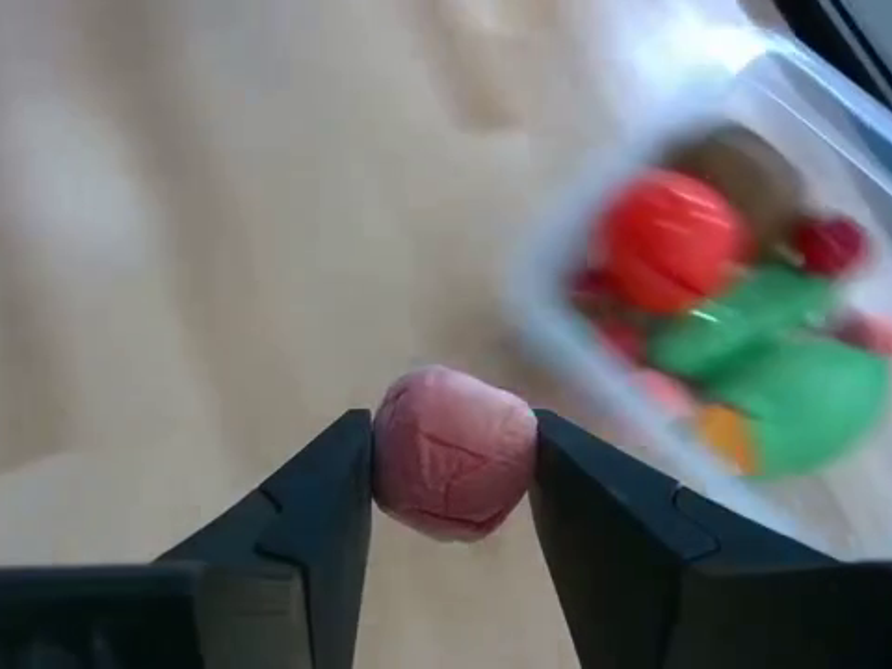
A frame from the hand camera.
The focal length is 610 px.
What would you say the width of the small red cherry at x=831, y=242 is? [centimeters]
3.1 cm
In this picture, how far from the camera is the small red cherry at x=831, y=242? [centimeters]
25.0 cm
